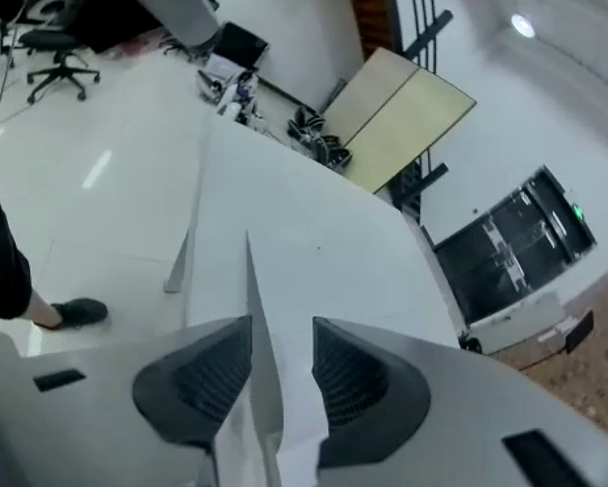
Given the point at (363, 75) and the point at (434, 235), return the one closer to the camera.
1. the point at (434, 235)
2. the point at (363, 75)
Answer: 2
Give me the range from the camera to the point at (296, 122).
1. 31.1 ft
2. 16.3 ft
3. 59.4 ft
4. 8.5 ft
Answer: 4
Would you say the point at (370, 247) lies more than 1.9 ft from where the camera is?
1. No
2. Yes
Answer: 1
Looking at this photo, what's the depth of the point at (346, 89)?
1. 1.0 ft
2. 2.0 ft
3. 4.1 ft
4. 8.5 ft
Answer: 4
How far off is the point at (363, 75) from the point at (346, 89)?
1. 1.2 ft
2. 2.2 ft
3. 4.2 ft
Answer: 1
From the point at (370, 247), how far is the point at (296, 122)?
1. 4.5 ft
2. 9.5 ft
Answer: 2
I'd like the distance from the camera to the point at (385, 145).
1. 7.2 ft
2. 3.6 ft
Answer: 1
Is distance camera to the point at (191, 160) smaller than 9 ft?
1. Yes
2. No
Answer: 1
